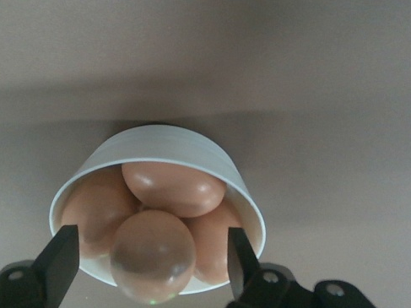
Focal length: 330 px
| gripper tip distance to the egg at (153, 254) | 2 cm |
